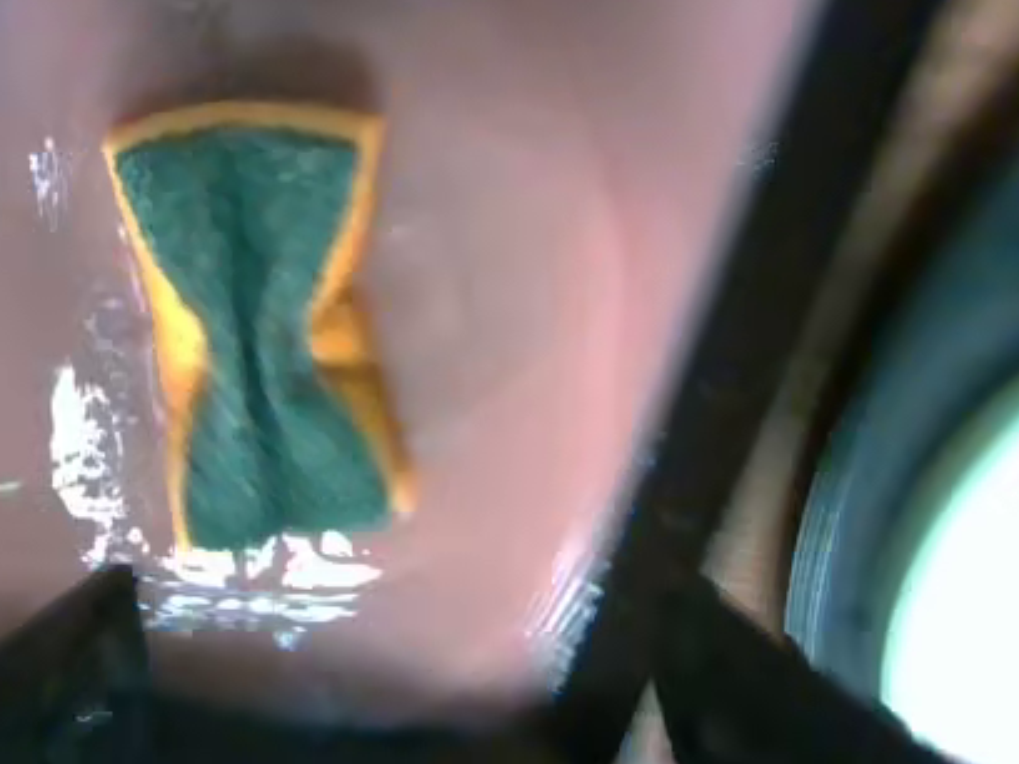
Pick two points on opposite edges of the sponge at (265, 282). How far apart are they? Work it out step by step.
Real span ~ 9.0 cm
Endpoints: (236, 101), (305, 532)
Span in pixels = sqrt((305 - 236)**2 + (532 - 101)**2) = 436 px
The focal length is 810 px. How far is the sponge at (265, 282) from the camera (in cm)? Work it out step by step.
Depth = focal length * real span / span in pixels = 810 * 9.0 / 436 = 16.7 cm
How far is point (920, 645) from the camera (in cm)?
24.0
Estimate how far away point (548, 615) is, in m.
0.219
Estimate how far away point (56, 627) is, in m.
0.075
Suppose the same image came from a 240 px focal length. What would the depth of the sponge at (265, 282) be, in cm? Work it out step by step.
Depth = focal length * real span / span in pixels = 240 * 9.0 / 436 = 5.0 cm
